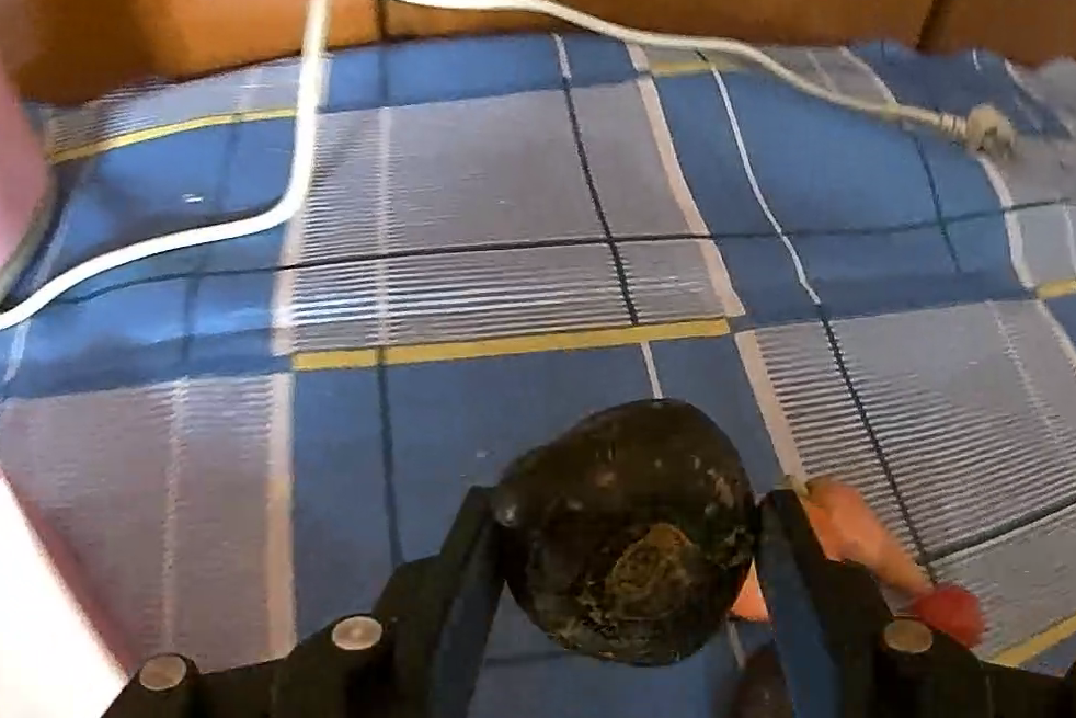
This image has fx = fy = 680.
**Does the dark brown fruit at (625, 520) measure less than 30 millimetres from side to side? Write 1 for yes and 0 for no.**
0

